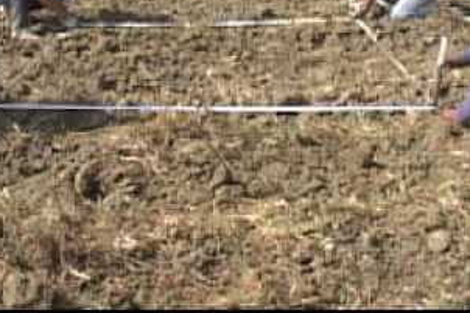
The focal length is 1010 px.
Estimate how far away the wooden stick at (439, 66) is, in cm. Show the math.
Opposite edges: (445, 35), (432, 105)
Real size ~ 39.3 cm
Size in pixels = sqrt((445 - 432)**2 + (105 - 35)**2) = 71 px
Depth = focal length * real size / size in pixels = 1010 * 39.3 / 71 = 559.1 cm
